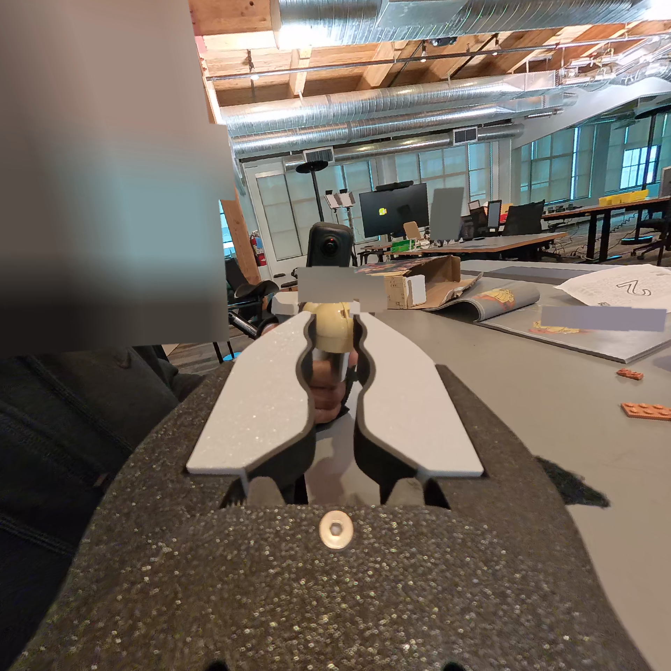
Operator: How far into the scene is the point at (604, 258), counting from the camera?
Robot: 3.96 metres
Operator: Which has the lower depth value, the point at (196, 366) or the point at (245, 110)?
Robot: the point at (196, 366)
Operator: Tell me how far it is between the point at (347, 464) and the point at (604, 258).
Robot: 5.44 metres
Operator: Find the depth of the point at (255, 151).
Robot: 4.85 metres
